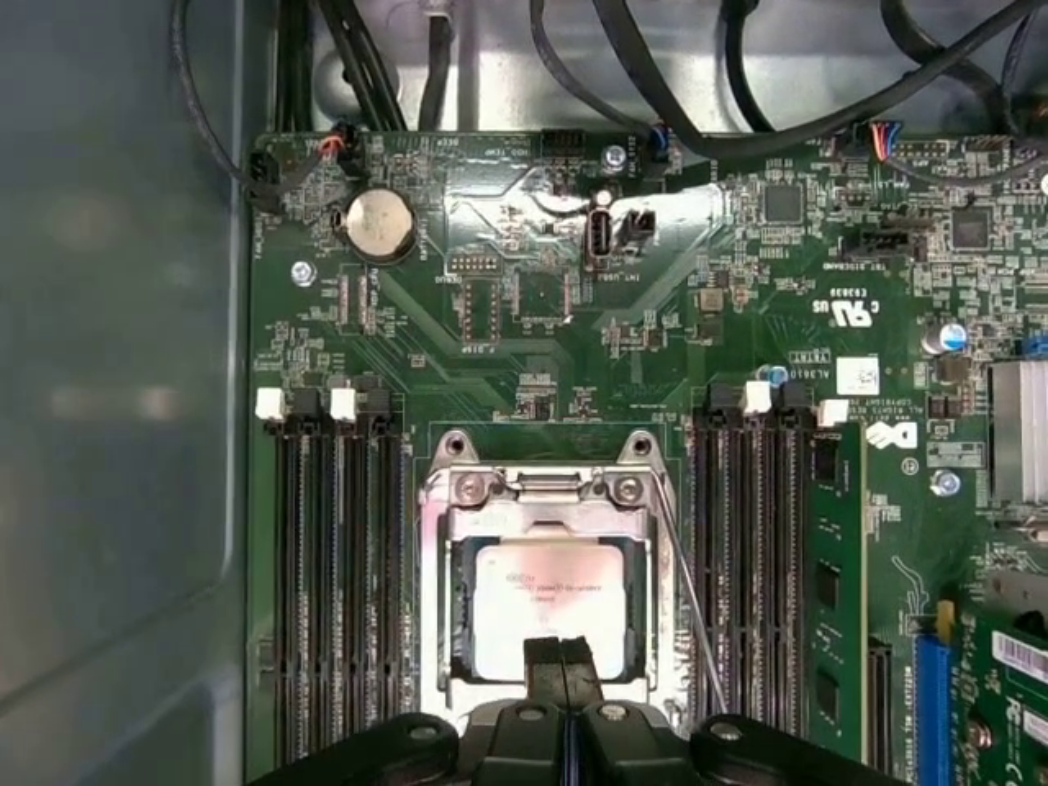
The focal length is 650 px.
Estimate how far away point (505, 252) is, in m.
0.197
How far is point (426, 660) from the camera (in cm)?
19.2
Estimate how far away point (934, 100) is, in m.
0.211
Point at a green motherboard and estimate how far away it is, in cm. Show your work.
Pixel: (554, 347)
Opposite edges: (250, 453), (1011, 459)
Apparent span = sqrt((1011 - 250)^2 + (459 - 453)^2) = 761 px
Actual span ≈ 22.6 cm
Distance = focal length * actual span / apparent span = 650 * 22.6 / 761 = 19.3 cm
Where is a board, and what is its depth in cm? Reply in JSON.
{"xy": [813, 266], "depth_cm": 19.8}
